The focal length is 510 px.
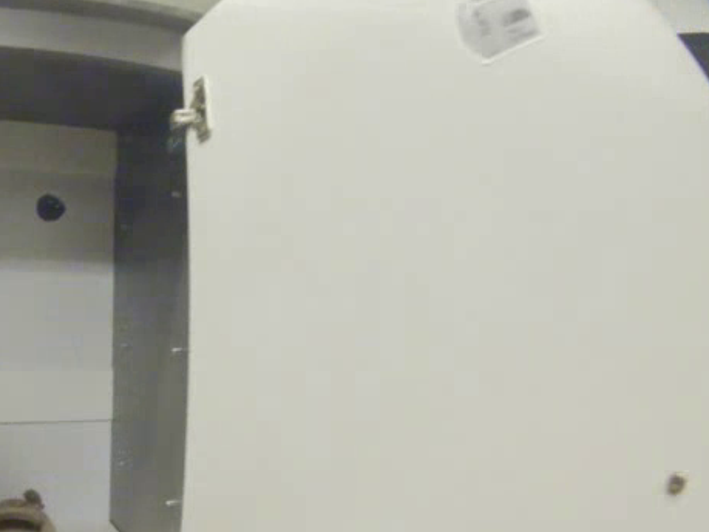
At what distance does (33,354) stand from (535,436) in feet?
1.80

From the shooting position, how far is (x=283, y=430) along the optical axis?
278 mm

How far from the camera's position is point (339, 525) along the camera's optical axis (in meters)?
0.23

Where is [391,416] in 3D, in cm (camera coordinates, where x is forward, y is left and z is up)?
(22.9, -2.1, -7.7)

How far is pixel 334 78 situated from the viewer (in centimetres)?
28.1

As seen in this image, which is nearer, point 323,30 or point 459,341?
point 459,341

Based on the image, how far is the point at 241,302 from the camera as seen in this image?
0.33 m

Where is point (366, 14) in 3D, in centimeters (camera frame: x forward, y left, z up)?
(26.2, -2.6, 16.3)

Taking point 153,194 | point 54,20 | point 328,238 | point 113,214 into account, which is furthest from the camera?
point 113,214

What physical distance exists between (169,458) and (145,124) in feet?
1.38

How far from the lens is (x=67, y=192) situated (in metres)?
0.57

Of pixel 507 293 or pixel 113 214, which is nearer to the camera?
pixel 507 293

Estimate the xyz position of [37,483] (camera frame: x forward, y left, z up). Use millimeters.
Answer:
(463, 362, -300)

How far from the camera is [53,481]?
47.7 cm

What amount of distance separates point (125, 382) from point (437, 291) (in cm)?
43.5

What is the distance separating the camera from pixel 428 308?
0.23 m

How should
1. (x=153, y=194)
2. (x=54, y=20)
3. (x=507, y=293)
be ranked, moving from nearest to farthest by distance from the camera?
(x=507, y=293) < (x=54, y=20) < (x=153, y=194)

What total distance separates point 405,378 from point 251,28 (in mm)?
298

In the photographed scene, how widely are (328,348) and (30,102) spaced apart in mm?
476

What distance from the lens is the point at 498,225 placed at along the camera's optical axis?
0.21m

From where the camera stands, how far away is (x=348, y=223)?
0.27 meters

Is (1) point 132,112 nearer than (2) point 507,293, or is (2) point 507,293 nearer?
(2) point 507,293

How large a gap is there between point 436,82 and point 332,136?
0.08 m
